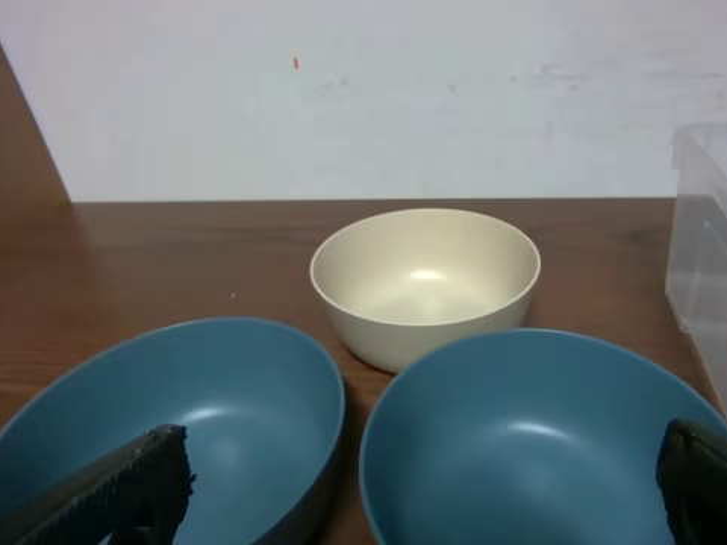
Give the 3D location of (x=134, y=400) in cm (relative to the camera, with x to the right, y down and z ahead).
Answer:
(-13.8, 7.8, 31.3)

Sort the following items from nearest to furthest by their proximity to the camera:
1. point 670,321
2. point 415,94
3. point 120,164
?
point 670,321 < point 415,94 < point 120,164

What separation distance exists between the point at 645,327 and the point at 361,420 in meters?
0.234

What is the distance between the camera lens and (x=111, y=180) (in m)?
0.675

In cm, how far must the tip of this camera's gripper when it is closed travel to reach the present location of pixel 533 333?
20.5

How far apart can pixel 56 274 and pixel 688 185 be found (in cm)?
59.0

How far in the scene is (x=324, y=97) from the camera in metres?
0.567

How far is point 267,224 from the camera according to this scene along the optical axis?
23.46 inches

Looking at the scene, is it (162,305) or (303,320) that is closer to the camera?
(303,320)

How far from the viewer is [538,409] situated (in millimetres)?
288

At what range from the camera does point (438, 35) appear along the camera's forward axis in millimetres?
510

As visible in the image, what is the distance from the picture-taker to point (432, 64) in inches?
20.74

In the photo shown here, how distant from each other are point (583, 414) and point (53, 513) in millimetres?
273

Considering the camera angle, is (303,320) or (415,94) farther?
(415,94)

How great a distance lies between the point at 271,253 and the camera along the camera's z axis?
534 millimetres

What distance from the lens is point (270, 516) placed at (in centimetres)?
27.0

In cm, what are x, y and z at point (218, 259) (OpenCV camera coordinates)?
(-15.0, -1.4, 53.6)

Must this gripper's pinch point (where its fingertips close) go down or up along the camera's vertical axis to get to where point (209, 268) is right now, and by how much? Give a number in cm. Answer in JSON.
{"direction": "up", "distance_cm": 3.8}

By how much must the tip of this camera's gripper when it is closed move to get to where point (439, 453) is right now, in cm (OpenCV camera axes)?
(3.5, 6.9, 18.2)

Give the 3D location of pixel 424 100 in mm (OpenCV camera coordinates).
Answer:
(70, -194, 549)

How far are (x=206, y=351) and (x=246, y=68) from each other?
1.211 feet

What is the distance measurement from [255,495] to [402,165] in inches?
16.48

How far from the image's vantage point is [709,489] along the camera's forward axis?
74mm

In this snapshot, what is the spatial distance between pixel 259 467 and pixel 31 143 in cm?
55.6

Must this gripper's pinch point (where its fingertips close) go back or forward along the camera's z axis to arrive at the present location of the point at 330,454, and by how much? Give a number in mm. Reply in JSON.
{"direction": "forward", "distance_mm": 134}

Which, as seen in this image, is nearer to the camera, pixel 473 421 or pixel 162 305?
pixel 473 421

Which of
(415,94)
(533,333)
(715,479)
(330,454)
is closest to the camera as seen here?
(715,479)
